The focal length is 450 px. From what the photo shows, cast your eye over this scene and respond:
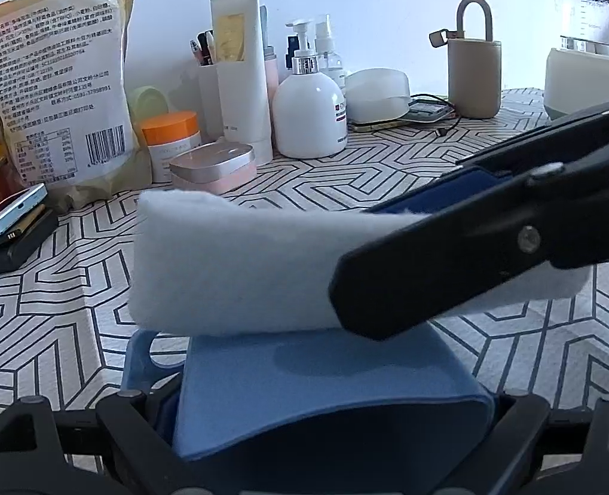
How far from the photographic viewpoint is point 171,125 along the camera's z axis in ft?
1.330

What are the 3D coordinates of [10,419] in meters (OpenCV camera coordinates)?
(-0.064, 0.036, 0.076)

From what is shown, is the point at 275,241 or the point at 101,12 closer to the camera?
the point at 275,241

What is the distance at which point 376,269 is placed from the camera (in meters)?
0.085

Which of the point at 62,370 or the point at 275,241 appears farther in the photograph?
the point at 62,370

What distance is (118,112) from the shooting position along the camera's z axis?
1.200 feet

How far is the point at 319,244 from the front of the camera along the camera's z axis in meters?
0.094

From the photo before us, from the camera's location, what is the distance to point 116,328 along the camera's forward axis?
0.234m

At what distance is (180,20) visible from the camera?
47.8 centimetres

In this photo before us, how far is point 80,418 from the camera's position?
0.281ft

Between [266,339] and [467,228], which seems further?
[266,339]

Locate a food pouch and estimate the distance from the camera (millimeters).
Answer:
[59,95], 341 millimeters

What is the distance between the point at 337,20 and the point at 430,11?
162 mm

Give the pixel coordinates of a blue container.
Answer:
(316, 376)

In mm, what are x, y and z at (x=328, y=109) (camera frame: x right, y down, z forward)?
(23, -135, 422)

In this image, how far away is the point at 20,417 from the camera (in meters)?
0.078

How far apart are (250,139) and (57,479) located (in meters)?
0.384

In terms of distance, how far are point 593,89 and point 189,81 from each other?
48.0 cm

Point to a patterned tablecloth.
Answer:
(35, 328)

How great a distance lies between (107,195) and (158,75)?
0.597 ft

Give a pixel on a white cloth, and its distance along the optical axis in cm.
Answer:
(226, 268), 9.6 cm
